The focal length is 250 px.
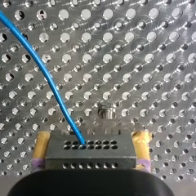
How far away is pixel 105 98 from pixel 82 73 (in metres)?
0.04

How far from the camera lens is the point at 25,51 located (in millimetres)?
261

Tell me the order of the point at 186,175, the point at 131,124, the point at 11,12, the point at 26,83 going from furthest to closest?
the point at 186,175, the point at 131,124, the point at 26,83, the point at 11,12

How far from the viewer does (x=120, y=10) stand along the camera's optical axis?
24.1 cm

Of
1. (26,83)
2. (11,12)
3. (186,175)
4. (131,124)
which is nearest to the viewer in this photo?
(11,12)

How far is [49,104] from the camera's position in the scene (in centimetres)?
28.8

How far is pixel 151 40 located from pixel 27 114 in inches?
6.51

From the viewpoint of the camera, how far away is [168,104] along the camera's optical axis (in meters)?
0.29

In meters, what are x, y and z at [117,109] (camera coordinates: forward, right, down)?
(0.289, 0.023, 0.014)

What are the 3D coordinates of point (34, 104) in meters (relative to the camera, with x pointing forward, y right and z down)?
(0.288, -0.075, 0.007)

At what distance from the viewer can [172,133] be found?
11.90 inches

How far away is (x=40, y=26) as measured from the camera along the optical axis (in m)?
0.25

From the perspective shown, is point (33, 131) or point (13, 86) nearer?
point (13, 86)

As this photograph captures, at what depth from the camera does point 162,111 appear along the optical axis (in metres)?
0.29

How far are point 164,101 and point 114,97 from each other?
0.06m

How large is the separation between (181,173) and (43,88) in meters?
0.21

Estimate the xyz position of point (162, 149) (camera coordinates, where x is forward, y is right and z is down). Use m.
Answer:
(0.313, 0.081, 0.066)

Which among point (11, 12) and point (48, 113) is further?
point (48, 113)

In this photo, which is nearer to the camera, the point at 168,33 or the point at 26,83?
the point at 168,33

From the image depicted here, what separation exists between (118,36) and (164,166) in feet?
0.59

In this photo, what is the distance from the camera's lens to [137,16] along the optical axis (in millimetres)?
243

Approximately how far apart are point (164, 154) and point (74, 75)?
0.506 feet

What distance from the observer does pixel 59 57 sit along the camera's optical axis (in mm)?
264
